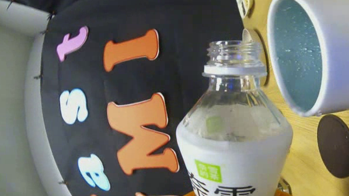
Along the camera's viewing axis, point <174, 8> is 71.2cm out.
Looking through the camera, point <154, 56> is about 71.7cm away.
Relative to the camera, point <257, 83> sits at a depth of 8.3cm.
In this image, the depth of point <114, 48> is roughly 79.3cm.
A straight line from point <146, 137> to point <205, 158> would be 65.5cm long.
Along the camera's viewing axis, point <146, 137> is 70.5cm out.
Relative to the camera, point <205, 158> sits at a depth of 7.6cm.
Measured point to point, point <154, 56> and point <114, 48> are 22.1cm apart.
